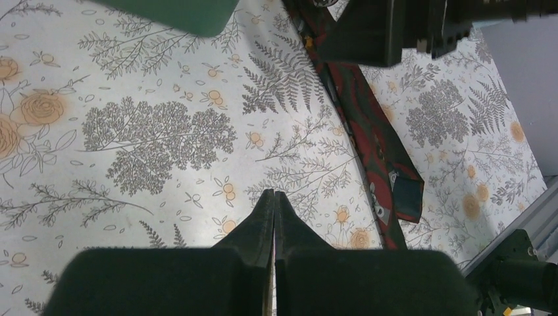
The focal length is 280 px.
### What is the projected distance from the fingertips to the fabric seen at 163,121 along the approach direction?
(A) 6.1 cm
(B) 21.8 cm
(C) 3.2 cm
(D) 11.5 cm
(D)

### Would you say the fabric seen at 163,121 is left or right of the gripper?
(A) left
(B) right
(A)

